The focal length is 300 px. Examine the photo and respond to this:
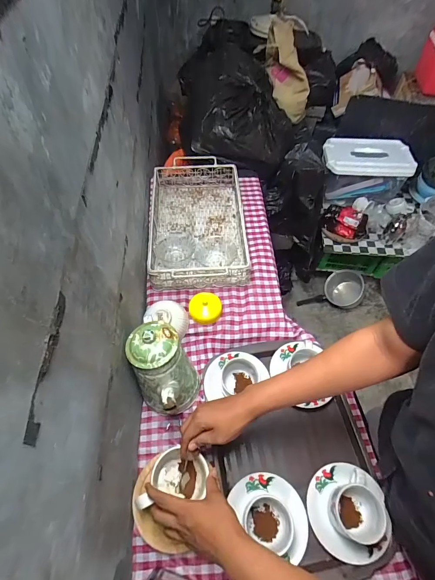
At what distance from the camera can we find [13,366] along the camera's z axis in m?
0.24

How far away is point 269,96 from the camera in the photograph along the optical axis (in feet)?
3.71

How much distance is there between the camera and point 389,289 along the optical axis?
374mm

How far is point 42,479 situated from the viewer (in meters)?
0.27

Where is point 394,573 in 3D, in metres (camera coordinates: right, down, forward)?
(0.305, 0.489, 0.522)

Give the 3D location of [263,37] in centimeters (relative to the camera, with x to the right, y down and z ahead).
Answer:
(19.6, -108.0, 129.3)

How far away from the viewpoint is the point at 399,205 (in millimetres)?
1374

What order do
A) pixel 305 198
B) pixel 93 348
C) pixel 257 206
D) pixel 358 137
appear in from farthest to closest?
1. pixel 358 137
2. pixel 305 198
3. pixel 257 206
4. pixel 93 348

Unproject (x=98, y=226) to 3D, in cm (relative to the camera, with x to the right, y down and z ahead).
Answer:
(-18.1, -9.6, 45.8)

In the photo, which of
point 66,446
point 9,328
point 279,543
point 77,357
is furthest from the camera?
point 279,543

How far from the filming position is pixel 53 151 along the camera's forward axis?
0.33 metres

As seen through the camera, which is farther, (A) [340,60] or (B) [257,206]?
(A) [340,60]

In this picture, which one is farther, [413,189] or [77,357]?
[413,189]

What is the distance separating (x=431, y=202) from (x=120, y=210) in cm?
139.7

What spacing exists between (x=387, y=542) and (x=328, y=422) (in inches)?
8.03

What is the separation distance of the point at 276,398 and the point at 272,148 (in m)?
0.95

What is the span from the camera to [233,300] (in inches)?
30.55

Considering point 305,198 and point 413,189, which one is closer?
point 305,198

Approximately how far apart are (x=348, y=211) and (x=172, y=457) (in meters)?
1.25

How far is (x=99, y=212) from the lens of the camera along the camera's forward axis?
0.47 meters

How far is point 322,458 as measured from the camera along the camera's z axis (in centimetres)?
63.0

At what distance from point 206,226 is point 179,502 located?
2.265 ft

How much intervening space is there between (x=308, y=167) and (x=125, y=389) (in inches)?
37.93
